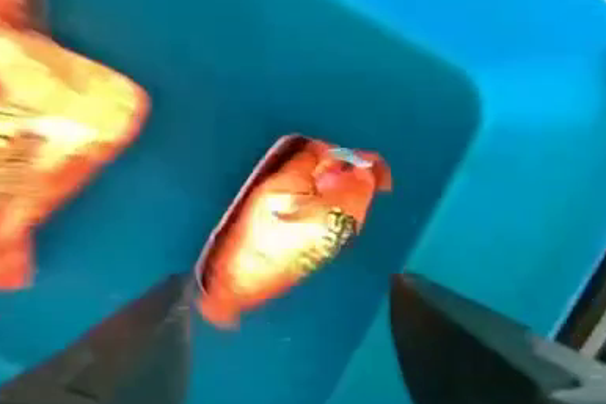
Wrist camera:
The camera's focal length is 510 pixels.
1. Which direction along the image's vertical axis must the gripper shift to point at the blue bin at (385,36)? Use a full sentence.
For the fingers to point right at the blue bin, the wrist-cam view says move up.
2. For alignment with the blue bin, is a left correction of the hand required?
Nope
3. How far are the fingers' ends from the bright orange candy packet at (294,219)? Use a full sentence.
From the fingertips, the distance to the bright orange candy packet at (294,219) comes to 0.053 m.
4. Would the hand remain short of the blue bin following a 0.17 m forward move along its axis?
Nope
